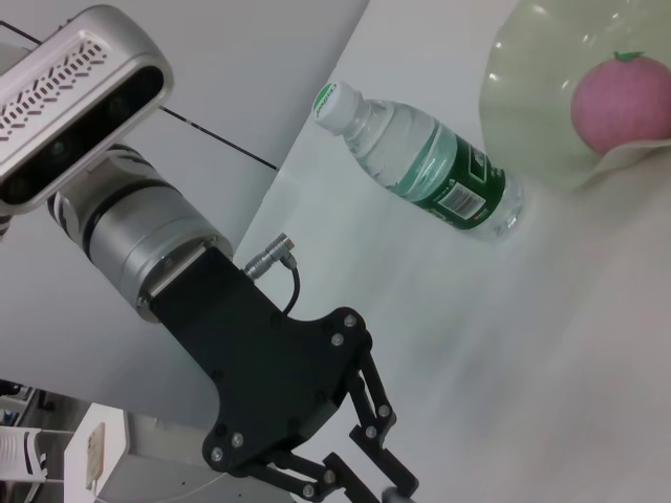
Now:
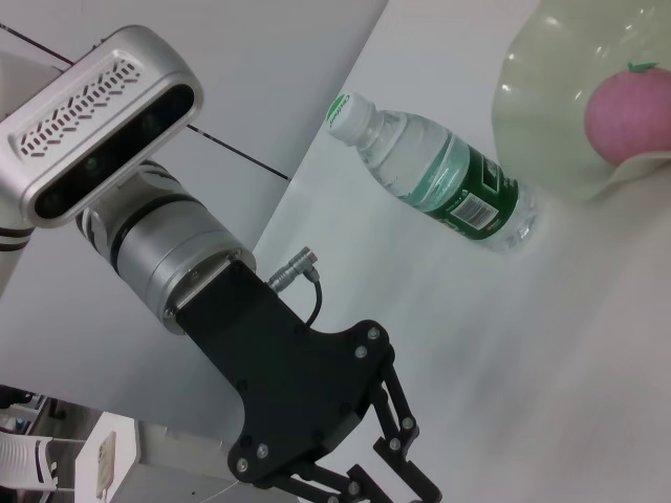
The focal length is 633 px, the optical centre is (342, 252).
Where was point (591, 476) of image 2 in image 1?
[577, 463]
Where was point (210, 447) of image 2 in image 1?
[197, 437]
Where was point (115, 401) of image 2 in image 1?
[103, 393]
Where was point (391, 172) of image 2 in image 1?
[378, 162]
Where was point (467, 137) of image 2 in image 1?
[454, 127]
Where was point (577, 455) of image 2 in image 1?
[563, 443]
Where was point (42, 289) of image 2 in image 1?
[27, 281]
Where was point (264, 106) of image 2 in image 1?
[251, 95]
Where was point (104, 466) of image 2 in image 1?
[93, 457]
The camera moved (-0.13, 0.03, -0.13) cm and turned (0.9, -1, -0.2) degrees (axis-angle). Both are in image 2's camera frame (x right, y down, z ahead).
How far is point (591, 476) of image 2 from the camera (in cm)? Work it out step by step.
Same point in image 1: (577, 463)
Lens distortion: small
With the camera's turn undone = (577, 463) rotated by (-0.9, 1, 0.2) degrees = (590, 476)
Shift in x = 590 - 591 = -1 px, too small to triangulate
Depth ≈ 37.1 cm
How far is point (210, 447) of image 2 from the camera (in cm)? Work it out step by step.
Same point in image 1: (197, 437)
Lens distortion: small
With the camera's turn undone = (197, 437) rotated by (-0.9, 1, 0.2) degrees = (207, 447)
Shift in x = 207 - 210 = -3 px, too small to triangulate
Depth ≈ 152.6 cm
